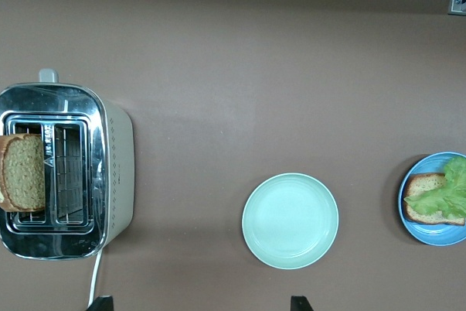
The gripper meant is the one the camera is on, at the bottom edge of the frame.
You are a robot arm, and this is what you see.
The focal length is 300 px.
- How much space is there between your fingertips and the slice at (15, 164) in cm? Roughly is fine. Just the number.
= 35
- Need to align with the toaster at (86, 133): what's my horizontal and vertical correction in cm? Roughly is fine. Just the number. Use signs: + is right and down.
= -18, -12
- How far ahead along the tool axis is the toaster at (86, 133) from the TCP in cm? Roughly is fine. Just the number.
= 26
